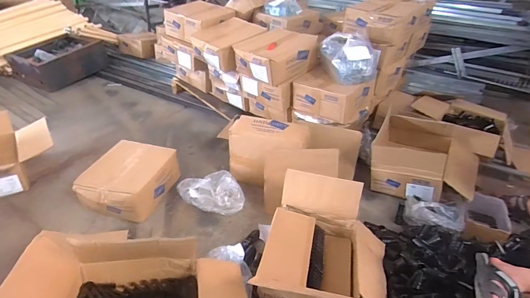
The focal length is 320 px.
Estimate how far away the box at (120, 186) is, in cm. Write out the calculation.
Opposite edges: (75, 179), (178, 179)
True span ≈ 42.2 cm
Span in pixels = 178 − 75 = 103 px
Depth = focal length × true span ÷ span in pixels = 320 × 42.2 ÷ 103 = 131.1 cm
